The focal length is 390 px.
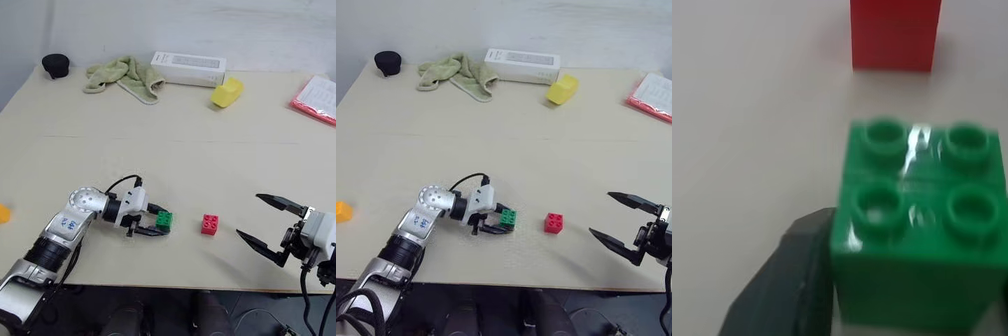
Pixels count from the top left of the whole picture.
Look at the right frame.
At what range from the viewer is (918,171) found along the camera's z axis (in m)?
0.080

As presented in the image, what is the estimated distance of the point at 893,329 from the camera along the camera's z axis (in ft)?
0.296

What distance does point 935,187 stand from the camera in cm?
7.7

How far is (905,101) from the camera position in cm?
14.6

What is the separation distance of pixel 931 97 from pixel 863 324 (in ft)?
0.291

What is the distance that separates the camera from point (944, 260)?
0.220ft

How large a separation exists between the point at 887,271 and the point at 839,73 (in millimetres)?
106

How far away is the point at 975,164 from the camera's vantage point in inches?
3.02

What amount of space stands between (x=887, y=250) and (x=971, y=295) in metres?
0.021

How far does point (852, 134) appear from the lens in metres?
0.089

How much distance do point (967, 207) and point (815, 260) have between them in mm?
30

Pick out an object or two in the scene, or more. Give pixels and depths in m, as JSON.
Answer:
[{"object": "green cube", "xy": [923, 240], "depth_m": 0.070}]

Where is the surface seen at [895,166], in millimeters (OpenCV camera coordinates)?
(12, 0, 81)

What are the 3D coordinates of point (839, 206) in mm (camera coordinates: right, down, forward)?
(0, 8, 77)

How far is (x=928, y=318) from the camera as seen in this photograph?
3.36 inches
